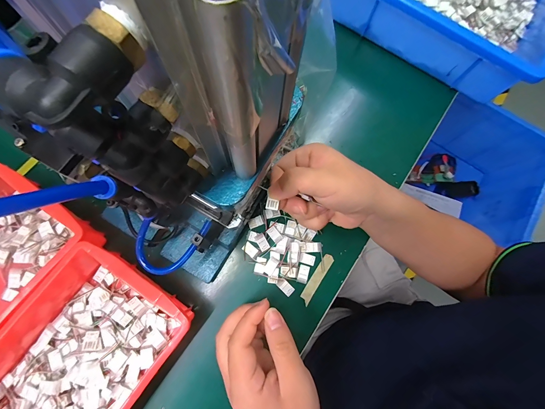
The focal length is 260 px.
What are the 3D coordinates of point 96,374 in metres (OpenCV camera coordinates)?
(-0.169, 0.164, 0.247)

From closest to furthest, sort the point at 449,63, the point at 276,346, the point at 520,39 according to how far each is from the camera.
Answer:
the point at 276,346 → the point at 449,63 → the point at 520,39

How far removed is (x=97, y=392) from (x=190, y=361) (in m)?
0.09

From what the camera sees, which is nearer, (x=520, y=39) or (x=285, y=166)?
(x=285, y=166)

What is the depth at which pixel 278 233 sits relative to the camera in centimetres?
30.6

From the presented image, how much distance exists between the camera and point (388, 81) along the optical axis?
388mm

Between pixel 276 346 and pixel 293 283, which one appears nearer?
pixel 276 346

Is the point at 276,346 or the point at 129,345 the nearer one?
the point at 276,346

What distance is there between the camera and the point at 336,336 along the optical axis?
0.44 m

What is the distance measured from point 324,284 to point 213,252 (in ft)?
0.44

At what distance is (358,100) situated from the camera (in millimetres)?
368

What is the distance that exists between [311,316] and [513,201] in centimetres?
74.4

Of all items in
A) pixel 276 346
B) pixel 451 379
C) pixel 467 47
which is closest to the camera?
pixel 276 346

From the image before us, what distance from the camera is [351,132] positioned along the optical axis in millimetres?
353

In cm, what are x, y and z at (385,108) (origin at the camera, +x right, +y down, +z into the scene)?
(16.6, -14.1, 37.7)

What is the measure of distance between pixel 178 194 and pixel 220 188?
0.03 metres

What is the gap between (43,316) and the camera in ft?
0.85

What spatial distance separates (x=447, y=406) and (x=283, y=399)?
0.488ft

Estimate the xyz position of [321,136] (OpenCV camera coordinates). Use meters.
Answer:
(0.066, -0.092, 0.346)

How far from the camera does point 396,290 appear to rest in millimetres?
474

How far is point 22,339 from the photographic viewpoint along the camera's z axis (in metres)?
0.25

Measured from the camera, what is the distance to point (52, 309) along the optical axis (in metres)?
0.26

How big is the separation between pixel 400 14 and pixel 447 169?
2.234ft
